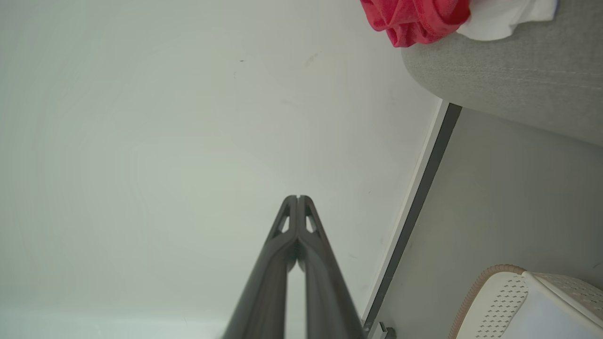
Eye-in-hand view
camera to the seat at (509, 80) distance pls
Answer: Approx. 183 mm.
Quick one: how much further out is the spot at (411, 103) than the basket at (499, 301)?
Answer: Approx. 221 mm.
How far from the camera would you say the spot at (550, 137) is?
Answer: Approx. 414 mm.
